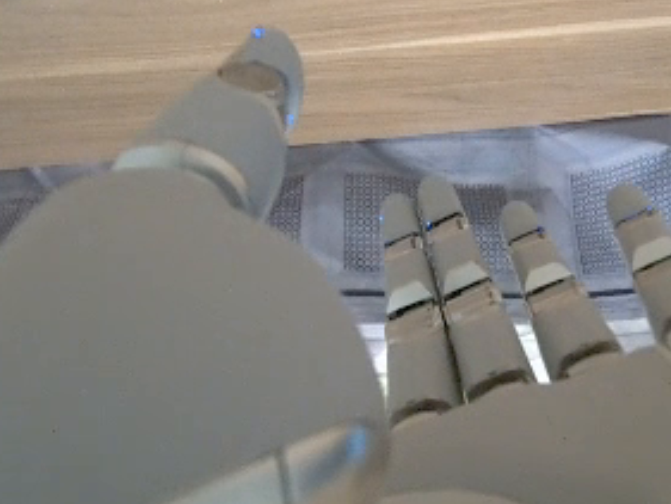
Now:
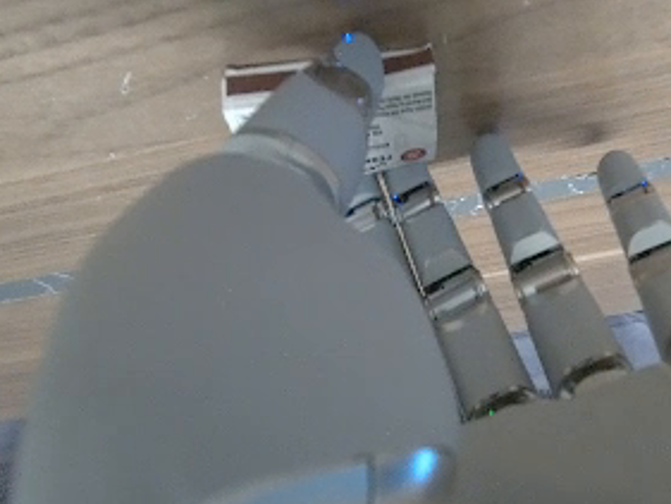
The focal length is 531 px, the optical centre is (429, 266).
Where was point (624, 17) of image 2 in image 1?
out of view
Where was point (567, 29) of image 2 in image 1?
out of view
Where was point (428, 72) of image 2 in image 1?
out of view
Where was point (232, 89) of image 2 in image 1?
out of view
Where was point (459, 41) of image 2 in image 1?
out of view
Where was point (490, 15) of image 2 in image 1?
out of view
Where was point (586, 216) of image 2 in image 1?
out of view
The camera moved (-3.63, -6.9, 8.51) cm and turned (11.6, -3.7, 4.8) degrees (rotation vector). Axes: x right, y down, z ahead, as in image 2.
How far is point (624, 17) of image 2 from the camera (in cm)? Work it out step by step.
Same point in image 1: out of view, so can't triangulate
Estimated depth: about 13.9 cm
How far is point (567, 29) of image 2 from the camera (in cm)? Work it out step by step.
Same point in image 1: out of view, so can't triangulate
Estimated depth: about 14.0 cm
